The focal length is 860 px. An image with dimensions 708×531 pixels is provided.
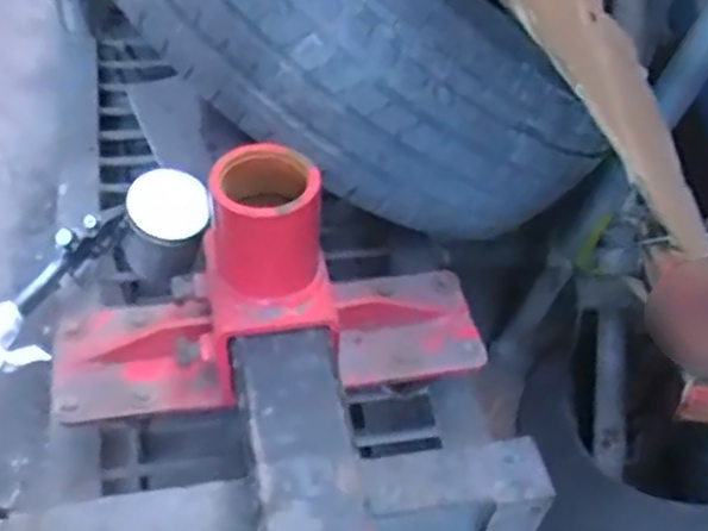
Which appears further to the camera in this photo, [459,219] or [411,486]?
[459,219]

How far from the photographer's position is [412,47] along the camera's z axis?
0.735 metres

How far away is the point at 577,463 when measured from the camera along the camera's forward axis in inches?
45.93

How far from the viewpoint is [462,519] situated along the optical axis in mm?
765

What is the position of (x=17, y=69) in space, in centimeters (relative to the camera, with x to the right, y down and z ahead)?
(-73.8, -42.9, 186.2)

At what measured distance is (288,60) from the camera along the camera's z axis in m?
0.740

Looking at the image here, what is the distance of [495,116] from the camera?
0.788 metres

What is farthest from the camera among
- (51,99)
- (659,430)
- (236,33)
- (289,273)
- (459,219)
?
(51,99)

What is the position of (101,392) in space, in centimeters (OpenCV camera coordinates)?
(-21.2, 10.7, 71.6)

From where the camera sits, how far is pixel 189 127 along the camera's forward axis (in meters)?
1.044

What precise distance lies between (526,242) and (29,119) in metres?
1.038

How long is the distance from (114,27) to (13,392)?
619 mm

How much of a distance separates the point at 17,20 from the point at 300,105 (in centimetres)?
148.5

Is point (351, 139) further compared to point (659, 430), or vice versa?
point (659, 430)

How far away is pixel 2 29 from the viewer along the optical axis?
6.471 ft

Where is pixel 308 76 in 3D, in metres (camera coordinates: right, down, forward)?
(-0.039, -0.164, 0.743)

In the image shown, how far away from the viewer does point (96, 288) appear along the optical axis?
93.7 centimetres

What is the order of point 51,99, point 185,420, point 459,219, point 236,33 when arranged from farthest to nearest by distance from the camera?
point 51,99 → point 185,420 → point 459,219 → point 236,33

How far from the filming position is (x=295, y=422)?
619 millimetres

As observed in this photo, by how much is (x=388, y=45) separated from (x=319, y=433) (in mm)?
335

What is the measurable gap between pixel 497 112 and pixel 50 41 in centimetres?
137.4

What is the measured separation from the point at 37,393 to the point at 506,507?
0.954 m

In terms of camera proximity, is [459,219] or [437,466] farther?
[459,219]
